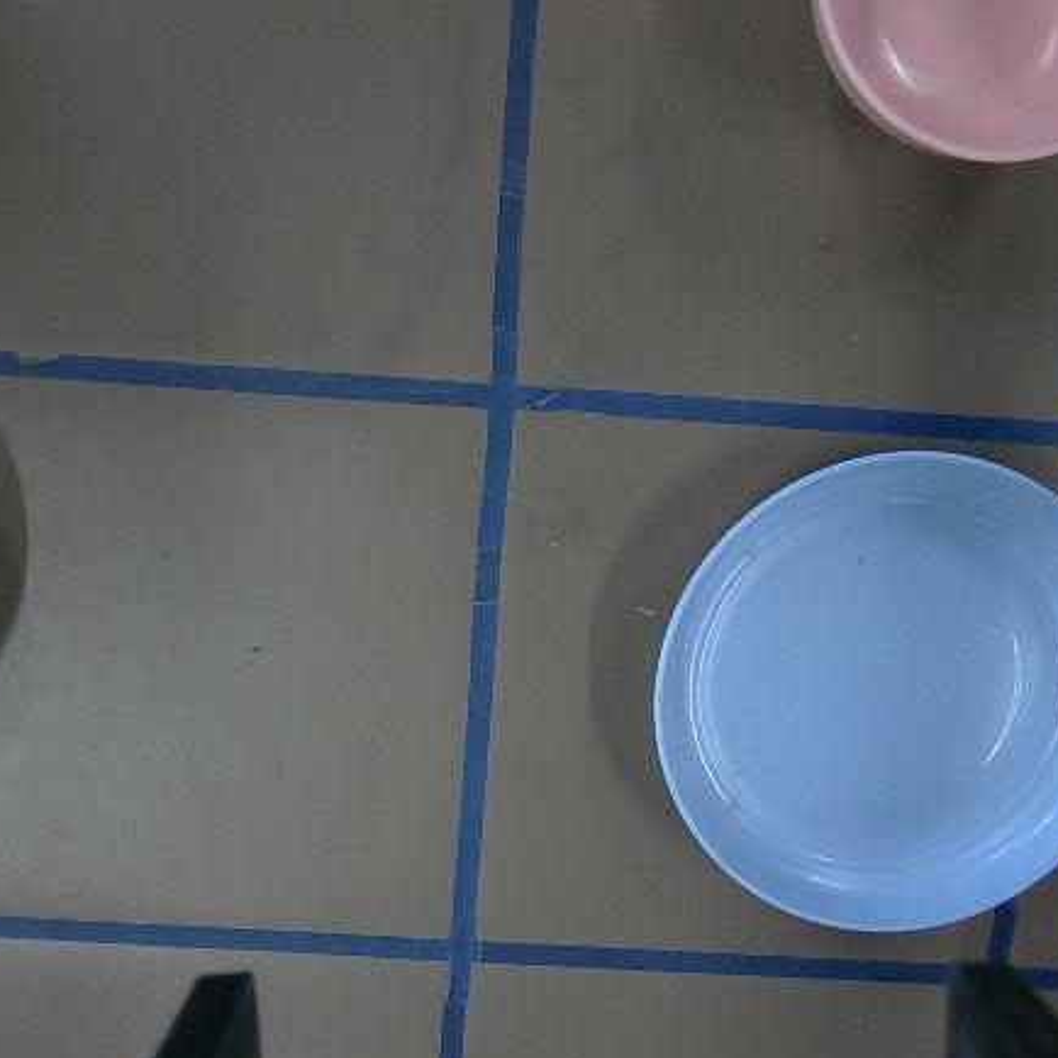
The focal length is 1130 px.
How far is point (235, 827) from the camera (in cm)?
48.2
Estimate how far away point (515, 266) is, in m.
0.446
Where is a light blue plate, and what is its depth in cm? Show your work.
Pixel: (900, 693)
Opposite edges: (900, 454), (900, 930)
Size in pixels = 930 − 454 = 476 px
Physical size ≈ 19.9 cm
Distance from the camera = focal length × physical size / size in pixels = 1130 × 19.9 / 476 = 47.2 cm
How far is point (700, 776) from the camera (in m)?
0.471
